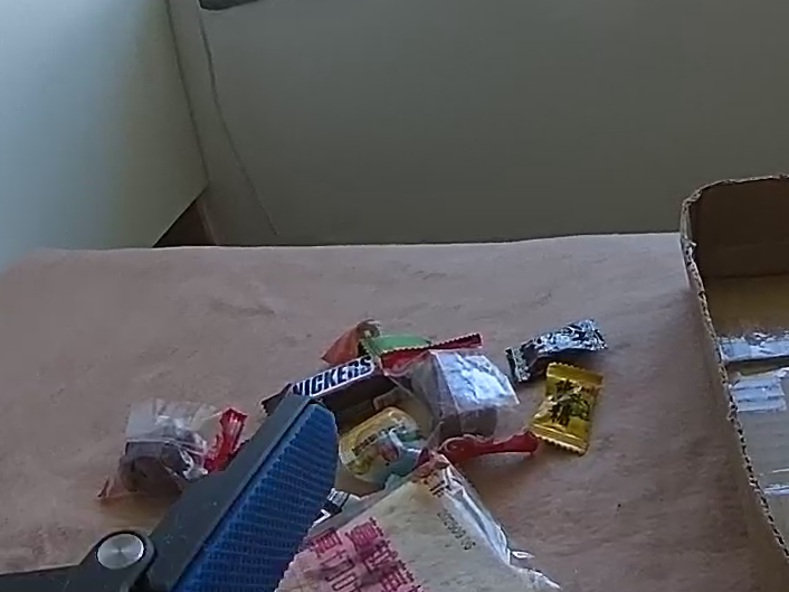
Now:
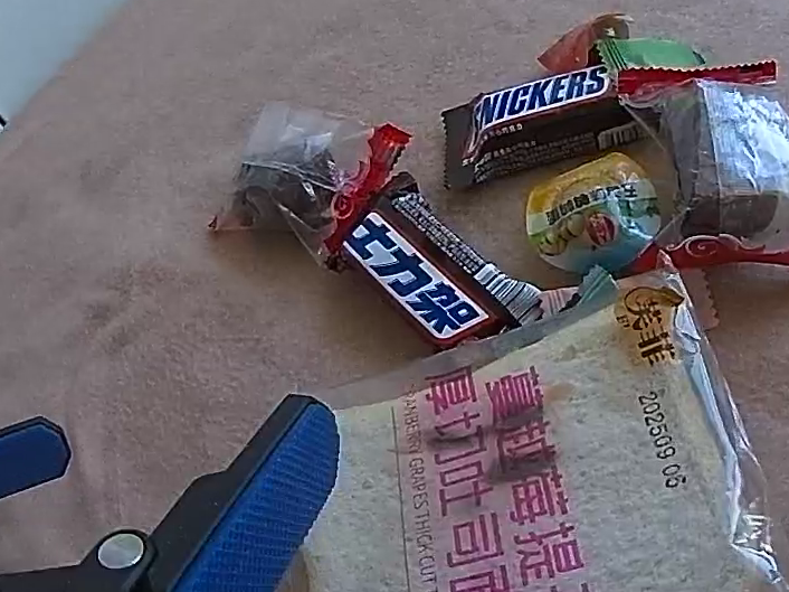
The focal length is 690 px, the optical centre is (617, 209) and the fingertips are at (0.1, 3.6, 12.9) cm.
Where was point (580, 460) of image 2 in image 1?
[413, 562]
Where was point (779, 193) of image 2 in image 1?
[495, 406]
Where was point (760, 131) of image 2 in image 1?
[476, 374]
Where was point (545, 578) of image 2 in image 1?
out of view
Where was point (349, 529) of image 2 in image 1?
out of view
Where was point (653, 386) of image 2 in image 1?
[445, 508]
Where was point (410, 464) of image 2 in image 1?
[310, 591]
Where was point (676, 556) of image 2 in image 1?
out of view
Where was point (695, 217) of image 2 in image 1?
[446, 428]
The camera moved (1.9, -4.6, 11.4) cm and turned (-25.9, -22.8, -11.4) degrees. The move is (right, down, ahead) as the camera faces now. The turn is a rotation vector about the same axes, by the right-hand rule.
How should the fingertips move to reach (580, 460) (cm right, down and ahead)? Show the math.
Match in image 1: (413, 562)
Lens distortion: too large to triangulate
Depth ≈ 13.5 cm
Right of the camera ≈ -0.7 cm
Down from the camera ≈ 5.2 cm
Offset = (right, down, depth) - fingertips = (-0.7, 5.2, 13.5) - (0.1, 3.6, 12.9) = (-0.8, 1.6, 0.6) cm
Would the fingertips close on that exact spot? maybe
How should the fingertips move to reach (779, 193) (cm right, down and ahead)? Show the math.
Match in image 1: (495, 406)
Lens distortion: too large to triangulate
Depth ≈ 18.3 cm
Right of the camera = (x - centre x) · depth / focal length = (779 - 617) · 18.3 / 690 = 4.3 cm
Down from the camera = (y - centre y) · depth / focal length = (193 - 209) · 18.3 / 690 = -0.4 cm
Offset = (right, down, depth) - fingertips = (4.3, -0.4, 18.3) - (0.1, 3.6, 12.9) = (4.2, -4.0, 5.4) cm
Would the fingertips close on that exact spot? no
